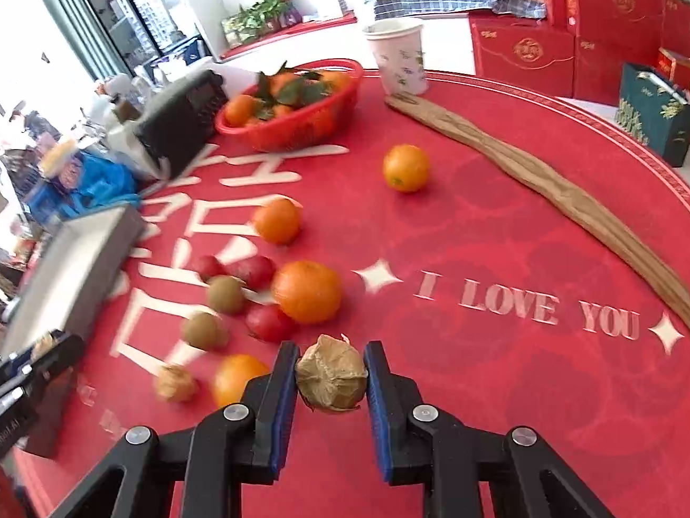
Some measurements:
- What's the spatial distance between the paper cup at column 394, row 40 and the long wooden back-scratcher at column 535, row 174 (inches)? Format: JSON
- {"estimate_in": 7.8}
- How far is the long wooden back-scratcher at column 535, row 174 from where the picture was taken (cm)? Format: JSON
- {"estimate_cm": 19.9}
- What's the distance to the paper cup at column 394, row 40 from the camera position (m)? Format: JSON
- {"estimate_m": 0.271}
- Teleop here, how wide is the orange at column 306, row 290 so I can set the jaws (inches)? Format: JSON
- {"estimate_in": 1.5}
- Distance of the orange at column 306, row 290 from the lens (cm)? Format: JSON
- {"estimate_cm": 17.2}
